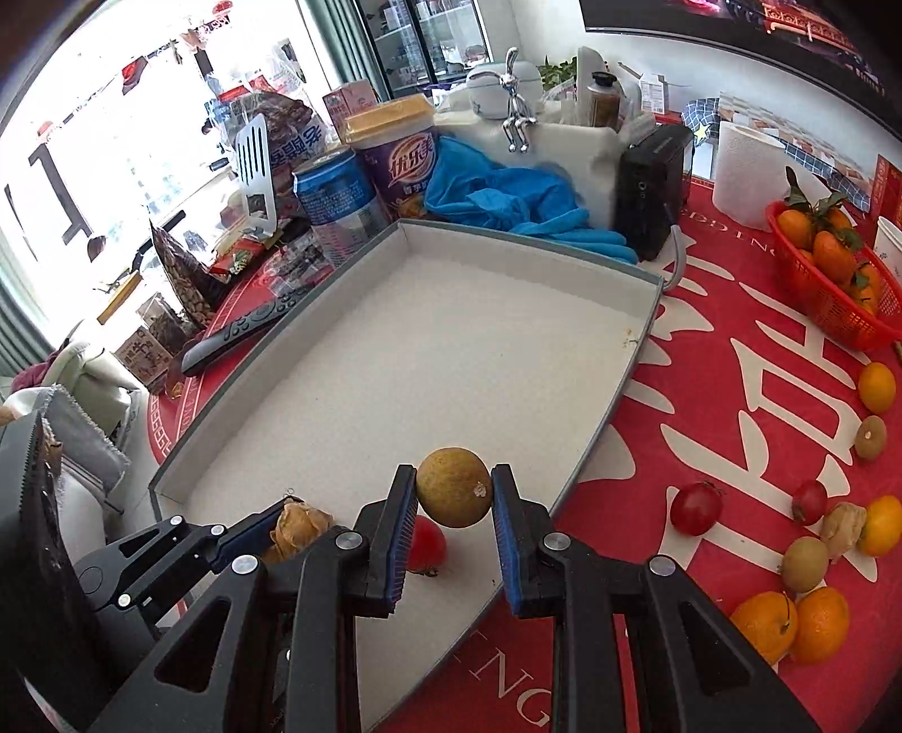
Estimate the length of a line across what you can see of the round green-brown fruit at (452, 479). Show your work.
True size ≈ 2.7 cm
Endpoints: (448, 447), (458, 528)
Size in the image = √((458 - 448)² + (528 - 447)²) = 82 px
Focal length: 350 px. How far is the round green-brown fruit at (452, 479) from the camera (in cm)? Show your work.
Distance from the camera = focal length · true size / size in the image = 350 · 2.7 / 82 = 11.5 cm
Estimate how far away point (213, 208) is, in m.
0.396
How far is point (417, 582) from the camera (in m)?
0.133
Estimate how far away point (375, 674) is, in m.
0.110
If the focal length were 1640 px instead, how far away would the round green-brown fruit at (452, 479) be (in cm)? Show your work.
Distance from the camera = focal length · true size / size in the image = 1640 · 2.7 / 82 = 54.0 cm
